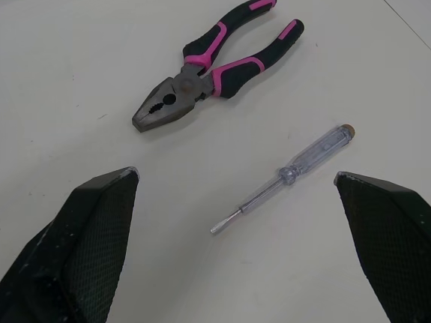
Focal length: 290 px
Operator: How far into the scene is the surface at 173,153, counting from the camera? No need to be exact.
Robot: 192 millimetres.
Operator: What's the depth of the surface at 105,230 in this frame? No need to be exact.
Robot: Roughly 72 millimetres from the viewpoint.
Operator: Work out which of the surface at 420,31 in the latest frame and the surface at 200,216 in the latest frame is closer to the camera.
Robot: The surface at 200,216 in the latest frame is in front.
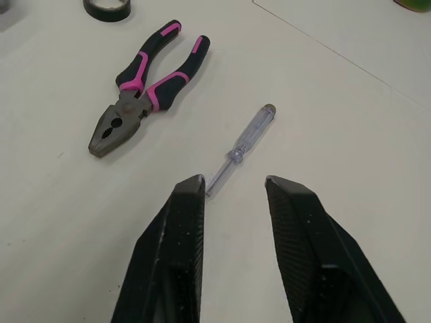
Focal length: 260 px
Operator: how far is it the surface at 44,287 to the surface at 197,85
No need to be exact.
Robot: roughly 188 millimetres
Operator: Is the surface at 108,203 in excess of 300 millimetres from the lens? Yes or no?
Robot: No
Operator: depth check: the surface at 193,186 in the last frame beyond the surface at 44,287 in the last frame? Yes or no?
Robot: No
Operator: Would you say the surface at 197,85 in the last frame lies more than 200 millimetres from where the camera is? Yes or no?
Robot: Yes
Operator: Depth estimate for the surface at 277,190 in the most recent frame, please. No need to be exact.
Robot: About 85 millimetres.
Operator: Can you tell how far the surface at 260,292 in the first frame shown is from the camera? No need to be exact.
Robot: 180 millimetres.
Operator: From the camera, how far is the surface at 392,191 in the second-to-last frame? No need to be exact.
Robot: Depth: 73 millimetres.
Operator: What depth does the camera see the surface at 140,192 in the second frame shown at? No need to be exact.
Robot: Estimated at 188 millimetres.
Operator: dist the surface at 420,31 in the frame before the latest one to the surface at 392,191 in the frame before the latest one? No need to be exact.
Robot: Close to 289 millimetres.
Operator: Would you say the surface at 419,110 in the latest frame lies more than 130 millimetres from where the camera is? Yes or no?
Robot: Yes
